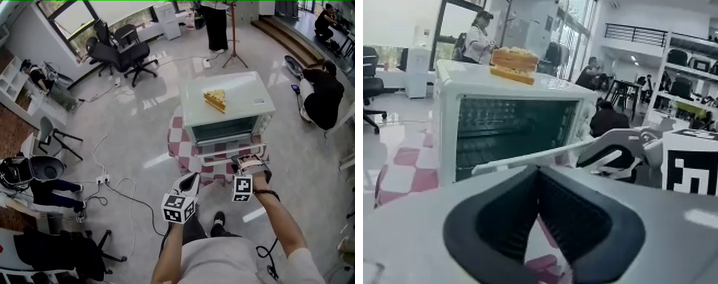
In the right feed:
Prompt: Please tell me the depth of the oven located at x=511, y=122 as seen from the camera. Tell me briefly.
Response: 24.7 inches or so.

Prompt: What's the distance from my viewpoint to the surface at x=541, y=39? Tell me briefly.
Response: Approximately 139.3 inches.

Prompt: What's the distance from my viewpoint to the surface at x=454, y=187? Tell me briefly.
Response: About 3.1 inches.

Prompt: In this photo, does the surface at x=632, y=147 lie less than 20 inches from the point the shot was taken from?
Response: Yes

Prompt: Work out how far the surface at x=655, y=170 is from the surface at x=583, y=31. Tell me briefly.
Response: ~206.2 inches

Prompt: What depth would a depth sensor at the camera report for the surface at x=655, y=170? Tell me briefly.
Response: Somewhere near 7.1 inches.

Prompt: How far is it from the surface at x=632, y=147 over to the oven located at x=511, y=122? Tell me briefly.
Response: It comes to 19.1 inches.

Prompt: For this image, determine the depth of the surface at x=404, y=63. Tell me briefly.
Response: Maybe 83.2 inches.

